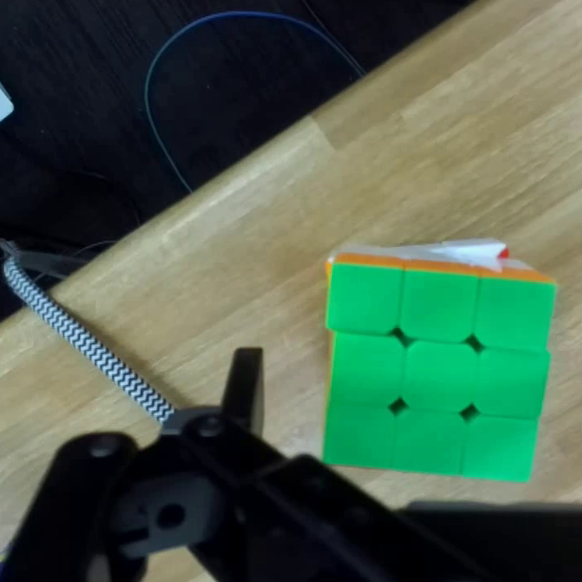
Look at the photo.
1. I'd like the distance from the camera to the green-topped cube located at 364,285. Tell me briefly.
In this image, the depth of the green-topped cube located at 364,285 is roughly 0.148 m.
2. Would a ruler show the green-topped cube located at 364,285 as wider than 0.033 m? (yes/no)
No
